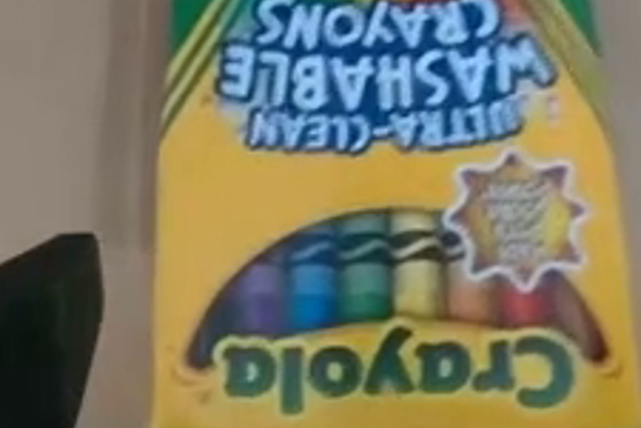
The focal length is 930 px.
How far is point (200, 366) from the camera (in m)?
0.132
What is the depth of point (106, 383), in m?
0.158
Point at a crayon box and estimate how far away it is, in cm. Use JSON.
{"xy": [394, 309], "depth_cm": 13.5}
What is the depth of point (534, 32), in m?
0.152
